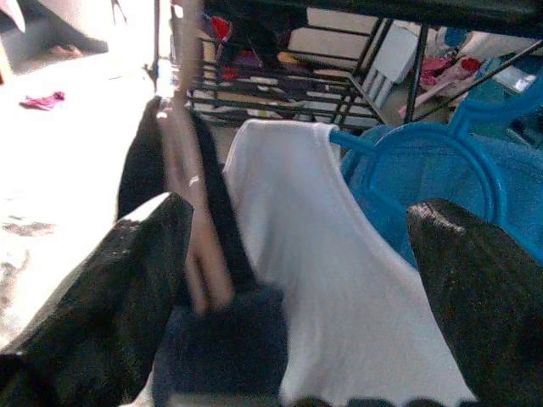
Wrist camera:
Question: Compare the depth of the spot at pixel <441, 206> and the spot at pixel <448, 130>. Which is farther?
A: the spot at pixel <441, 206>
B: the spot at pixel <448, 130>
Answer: B

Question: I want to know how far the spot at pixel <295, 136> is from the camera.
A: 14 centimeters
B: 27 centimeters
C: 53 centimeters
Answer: B

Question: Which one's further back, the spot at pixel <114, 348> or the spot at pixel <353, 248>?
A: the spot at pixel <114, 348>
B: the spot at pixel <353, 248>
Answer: B

